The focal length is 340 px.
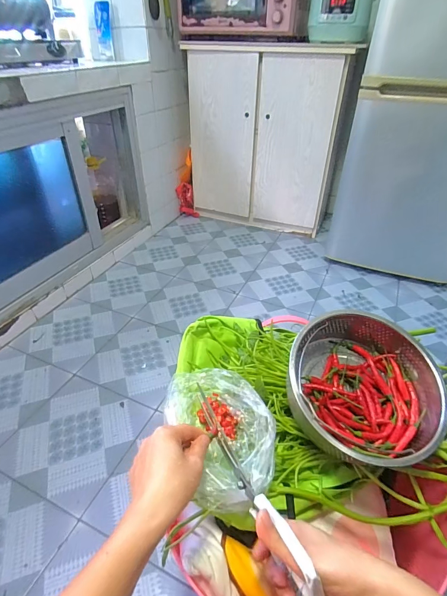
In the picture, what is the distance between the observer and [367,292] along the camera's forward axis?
52.73 inches

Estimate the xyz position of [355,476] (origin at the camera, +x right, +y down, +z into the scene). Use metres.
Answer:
(0.175, 0.236, 0.448)

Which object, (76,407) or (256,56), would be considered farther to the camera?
(256,56)

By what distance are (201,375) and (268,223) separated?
136.0cm

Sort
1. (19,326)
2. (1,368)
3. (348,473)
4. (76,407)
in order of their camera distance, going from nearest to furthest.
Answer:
(348,473) → (76,407) → (1,368) → (19,326)

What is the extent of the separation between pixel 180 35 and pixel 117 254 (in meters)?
0.950

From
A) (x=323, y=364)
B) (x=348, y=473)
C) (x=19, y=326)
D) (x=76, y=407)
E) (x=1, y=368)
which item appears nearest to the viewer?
(x=348, y=473)

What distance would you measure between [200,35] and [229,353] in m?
1.445

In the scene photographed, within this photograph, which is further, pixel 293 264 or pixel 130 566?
pixel 293 264

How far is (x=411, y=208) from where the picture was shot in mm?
1277

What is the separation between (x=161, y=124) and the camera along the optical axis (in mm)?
1519

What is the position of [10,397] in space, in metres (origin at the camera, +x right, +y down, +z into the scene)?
(-0.595, 0.277, 0.944)

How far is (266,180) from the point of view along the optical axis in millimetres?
1606

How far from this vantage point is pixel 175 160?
1.664m

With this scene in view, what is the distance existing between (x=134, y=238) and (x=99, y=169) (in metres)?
0.327

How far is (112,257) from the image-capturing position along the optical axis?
1.461 m

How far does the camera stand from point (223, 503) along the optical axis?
1.256 ft

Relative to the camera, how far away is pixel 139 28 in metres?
1.320

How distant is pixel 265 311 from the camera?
4.079 ft

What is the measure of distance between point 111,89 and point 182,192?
61.2 centimetres

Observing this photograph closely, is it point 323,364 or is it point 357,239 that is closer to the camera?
point 323,364

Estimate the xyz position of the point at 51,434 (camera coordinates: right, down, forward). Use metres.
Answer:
(-0.440, 0.349, 0.864)

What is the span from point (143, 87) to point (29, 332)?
3.438 feet
